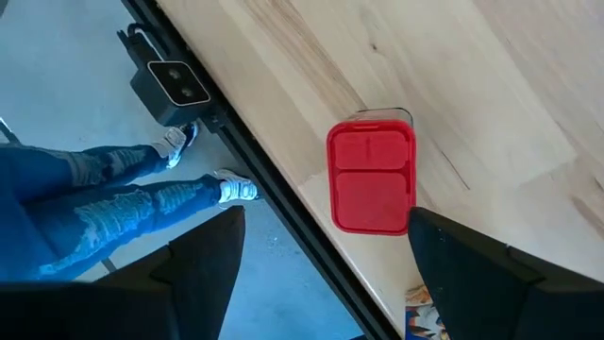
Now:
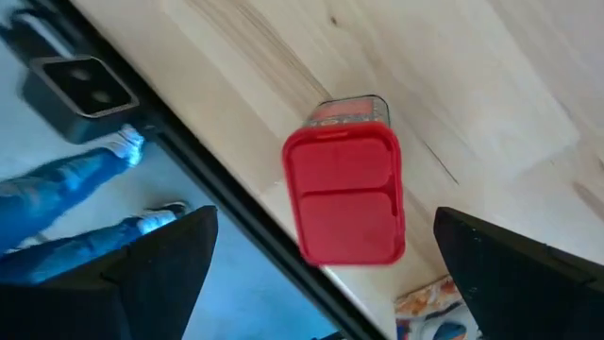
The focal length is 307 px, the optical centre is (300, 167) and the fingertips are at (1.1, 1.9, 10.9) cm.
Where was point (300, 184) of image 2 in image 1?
[338, 163]
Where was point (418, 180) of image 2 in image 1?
[435, 184]
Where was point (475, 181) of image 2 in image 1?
[484, 189]
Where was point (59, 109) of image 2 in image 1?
[158, 97]
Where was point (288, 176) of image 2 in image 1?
[329, 157]
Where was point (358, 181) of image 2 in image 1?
[382, 163]
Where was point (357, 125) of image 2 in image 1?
[385, 120]
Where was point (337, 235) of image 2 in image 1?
[362, 206]
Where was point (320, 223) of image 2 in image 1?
[350, 195]
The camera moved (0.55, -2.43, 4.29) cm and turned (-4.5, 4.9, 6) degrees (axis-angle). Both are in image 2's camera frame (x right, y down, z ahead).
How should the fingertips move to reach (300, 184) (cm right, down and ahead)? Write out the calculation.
Same point in image 1: (338, 163)
Lens distortion: small
Corrected for the turn = (338, 163) rotated by (4.5, -4.9, -6) degrees = (310, 136)
Shift in y = 136 − 184 = -48 px
Pixels from centre = 136 − 167 = -31 px
Depth = (focal length × move down − pixels from centre × move ahead) ÷ shift = (307 × (-2.43) − (-31) × 4.29) ÷ (-48) = (-746.01 − (-132.99)) ÷ (-48) = -613.02 ÷ (-48) = 12.8 cm
Right of the camera = (x − centre x) × depth ÷ focal length = (300 − 300) × 12.8 ÷ 307 = 0.0 cm
Down from the camera = (y − centre y) × depth ÷ focal length = (184 − 167) × 12.8 ÷ 307 = 0.7 cm
Offset = (right, down, depth) − fingertips = (0.0, 0.7, 12.8) − (1.1, 1.9, 10.9) = (-1.1, -1.2, 1.9) cm
Would the fingertips close on that exact spot? no
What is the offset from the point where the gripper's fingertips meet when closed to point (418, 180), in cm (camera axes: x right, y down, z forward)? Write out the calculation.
Same point in image 1: (435, 184)
Lens distortion: small
Corrected for the turn = (435, 184) rotated by (4.5, -4.9, -6) degrees = (405, 147)
Shift in y = 147 − 180 = -33 px
Pixels from centre = 147 − 167 = -20 px
Depth = (focal length × move down − pixels from centre × move ahead) ÷ shift = (307 × (-2.43) − (-20) × 4.29) ÷ (-33) = (-746.01 − (-85.8)) ÷ (-33) = -660.21 ÷ (-33) = 20.0 cm
Right of the camera = (x − centre x) × depth ÷ focal length = (418 − 300) × 20.0 ÷ 307 = 7.7 cm
Down from the camera = (y − centre y) × depth ÷ focal length = (180 − 167) × 20.0 ÷ 307 = 0.8 cm
Offset = (right, down, depth) − fingertips = (7.7, 0.8, 20.0) − (1.1, 1.9, 10.9) = (6.6, -1.1, 9.1) cm
Would the fingertips close on that exact spot? no
